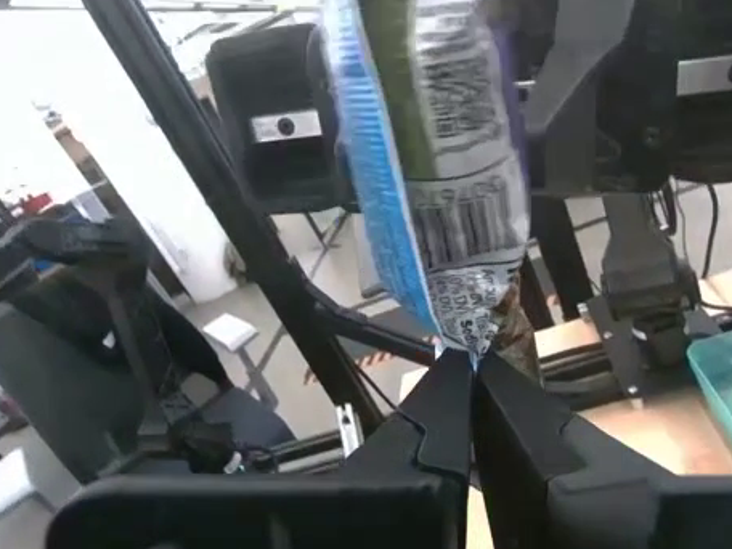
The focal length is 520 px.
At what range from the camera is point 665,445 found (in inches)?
19.07

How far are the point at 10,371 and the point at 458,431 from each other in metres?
1.748

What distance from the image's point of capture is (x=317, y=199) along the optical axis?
18.3 cm

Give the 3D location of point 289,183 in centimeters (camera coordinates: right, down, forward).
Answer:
(-2.6, -3.1, 18.4)

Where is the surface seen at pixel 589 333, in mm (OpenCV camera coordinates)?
(304, 80, 678)

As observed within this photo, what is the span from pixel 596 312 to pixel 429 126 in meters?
0.679

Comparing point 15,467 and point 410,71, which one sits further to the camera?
point 15,467

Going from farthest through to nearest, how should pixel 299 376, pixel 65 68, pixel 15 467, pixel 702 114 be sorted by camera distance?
pixel 65 68, pixel 299 376, pixel 15 467, pixel 702 114

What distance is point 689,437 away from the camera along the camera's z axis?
479 mm

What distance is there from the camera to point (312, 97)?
0.169 meters

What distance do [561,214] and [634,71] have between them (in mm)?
910

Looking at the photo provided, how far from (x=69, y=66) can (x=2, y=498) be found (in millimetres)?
3292

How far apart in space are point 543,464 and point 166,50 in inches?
20.35

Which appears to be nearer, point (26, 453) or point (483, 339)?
point (483, 339)

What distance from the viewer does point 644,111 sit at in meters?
0.134

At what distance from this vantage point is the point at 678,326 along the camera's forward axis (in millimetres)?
525

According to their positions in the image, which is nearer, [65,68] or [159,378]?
[159,378]

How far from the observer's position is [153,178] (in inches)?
155.11

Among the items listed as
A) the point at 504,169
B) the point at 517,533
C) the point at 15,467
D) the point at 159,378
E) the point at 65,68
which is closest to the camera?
the point at 517,533

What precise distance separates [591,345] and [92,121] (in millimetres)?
3984

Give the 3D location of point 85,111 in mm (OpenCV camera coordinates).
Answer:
(-1911, -1120, 3761)

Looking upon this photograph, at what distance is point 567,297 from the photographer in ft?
3.418

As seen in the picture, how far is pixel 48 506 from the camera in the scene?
1.316m
